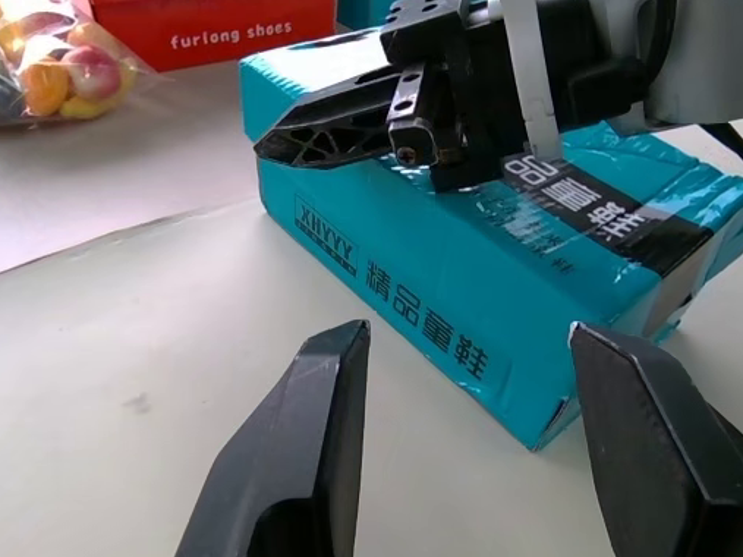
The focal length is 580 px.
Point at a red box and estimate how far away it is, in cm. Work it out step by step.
Pixel: (180, 10)
Opposite edges: (93, 14), (334, 14)
Apparent size = 334 - 93 = 241 px
Physical size ≈ 19.5 cm
Distance from the camera = focal length × physical size / apparent size = 580 × 19.5 / 241 = 46.9 cm
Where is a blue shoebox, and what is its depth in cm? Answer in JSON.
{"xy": [610, 238], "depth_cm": 21.0}
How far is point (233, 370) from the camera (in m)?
0.257
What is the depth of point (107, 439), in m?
0.228
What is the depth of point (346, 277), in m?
0.292
